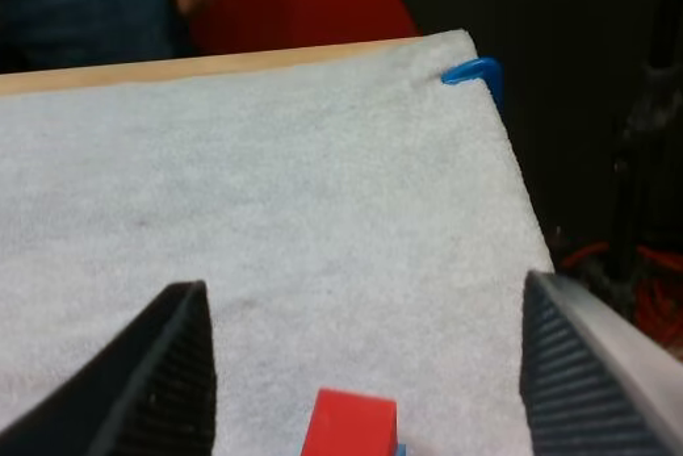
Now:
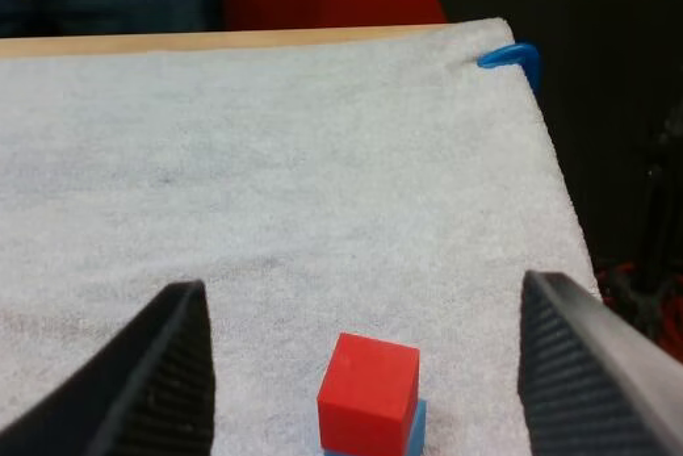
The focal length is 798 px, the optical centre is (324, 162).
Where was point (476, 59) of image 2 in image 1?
[440, 76]
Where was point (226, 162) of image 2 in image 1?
[200, 199]
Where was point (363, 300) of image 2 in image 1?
[341, 337]
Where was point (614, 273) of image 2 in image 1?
[586, 259]
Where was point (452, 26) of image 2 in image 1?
[415, 41]
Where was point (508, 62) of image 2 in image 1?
[472, 77]
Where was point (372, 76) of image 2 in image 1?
[339, 99]
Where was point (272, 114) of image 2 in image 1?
[243, 145]
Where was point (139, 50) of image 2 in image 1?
[107, 83]
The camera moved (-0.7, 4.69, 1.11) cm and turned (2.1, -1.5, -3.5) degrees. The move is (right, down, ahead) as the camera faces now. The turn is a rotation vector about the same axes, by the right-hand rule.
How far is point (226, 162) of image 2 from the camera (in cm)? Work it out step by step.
In image 1: (200, 199)
Lens distortion: small
Without the rotation = (200, 199) rotated by (-2.1, 1.5, 3.5) degrees = (218, 221)
Disparity in y = 221 - 162 = 59 px
Pixels from centre = 221 - 162 = 59 px
Depth = (focal length * move down - pixels from centre * move ahead) / disparity = (798 * 4.69 - 59 * 1.11) / 59 = (3742.62 - 65.49) / 59 = 3677.13 / 59 = 62.3 cm
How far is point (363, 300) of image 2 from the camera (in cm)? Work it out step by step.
In image 1: (341, 337)
Lens distortion: small
Without the rotation = (341, 337) rotated by (-2.1, 1.5, 3.5) degrees = (350, 369)
Disparity in y = 369 - 300 = 69 px
Pixels from centre = 369 - 162 = 207 px
Depth = (focal length * move down - pixels from centre * move ahead) / disparity = (798 * 4.69 - 207 * 1.11) / 69 = (3742.62 - 229.77) / 69 = 3512.85 / 69 = 50.9 cm
